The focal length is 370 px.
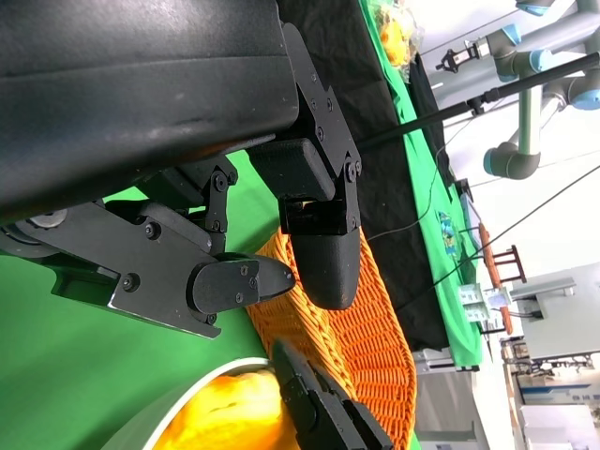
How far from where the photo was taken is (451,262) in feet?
3.305

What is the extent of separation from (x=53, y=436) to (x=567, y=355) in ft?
4.956

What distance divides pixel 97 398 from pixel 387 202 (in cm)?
82.2

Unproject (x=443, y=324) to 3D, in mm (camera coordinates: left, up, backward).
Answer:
(-382, -276, -1019)

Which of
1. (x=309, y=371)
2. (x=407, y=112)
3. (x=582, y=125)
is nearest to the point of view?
(x=309, y=371)

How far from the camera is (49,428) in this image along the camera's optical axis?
20.3 centimetres

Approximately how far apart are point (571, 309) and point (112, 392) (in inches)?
63.52

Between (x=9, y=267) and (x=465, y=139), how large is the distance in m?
1.990

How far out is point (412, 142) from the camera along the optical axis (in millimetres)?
926

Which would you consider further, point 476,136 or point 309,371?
point 476,136

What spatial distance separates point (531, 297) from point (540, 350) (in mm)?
266

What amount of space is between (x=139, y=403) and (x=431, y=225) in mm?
846

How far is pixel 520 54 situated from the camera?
1.251 metres

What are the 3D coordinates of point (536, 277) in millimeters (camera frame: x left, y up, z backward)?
(-965, -219, -1526)

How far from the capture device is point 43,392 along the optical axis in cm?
20.5

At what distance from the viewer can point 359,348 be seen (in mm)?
501

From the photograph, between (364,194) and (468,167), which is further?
(468,167)

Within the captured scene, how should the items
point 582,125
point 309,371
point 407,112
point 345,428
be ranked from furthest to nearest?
point 582,125 → point 407,112 → point 309,371 → point 345,428

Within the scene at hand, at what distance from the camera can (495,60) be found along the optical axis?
129.6 cm

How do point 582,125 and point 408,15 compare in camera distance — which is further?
point 582,125

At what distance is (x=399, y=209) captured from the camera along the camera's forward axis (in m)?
0.952

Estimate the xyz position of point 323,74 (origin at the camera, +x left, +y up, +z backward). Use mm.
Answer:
(-42, 370, -896)

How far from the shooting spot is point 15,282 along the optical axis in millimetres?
208
